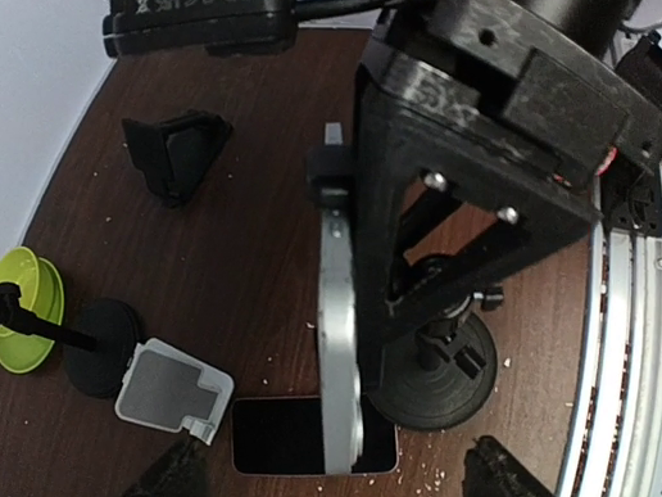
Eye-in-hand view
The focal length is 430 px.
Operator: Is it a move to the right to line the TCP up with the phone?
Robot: No.
